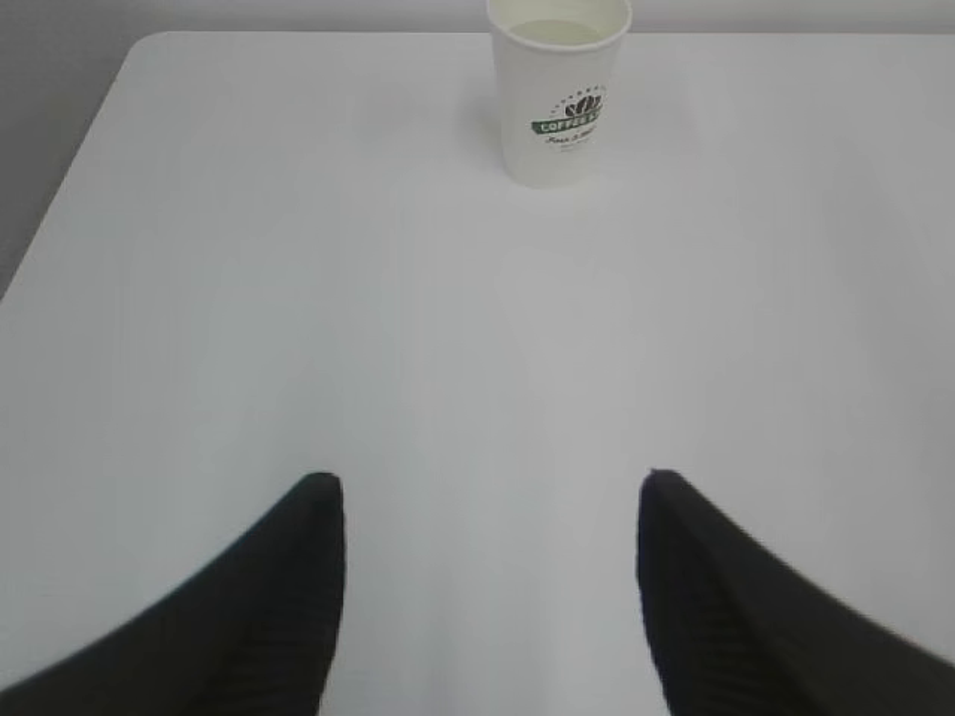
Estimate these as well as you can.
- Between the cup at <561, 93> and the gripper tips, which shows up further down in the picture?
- The gripper tips are further down in the picture.
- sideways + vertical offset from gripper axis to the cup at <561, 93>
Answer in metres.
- Jog 0.05 meters right and 0.05 meters up.
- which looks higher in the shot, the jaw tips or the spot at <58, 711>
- The jaw tips are higher in the shot.
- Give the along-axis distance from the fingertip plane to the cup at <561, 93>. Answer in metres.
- 0.36 meters from the fingertips.
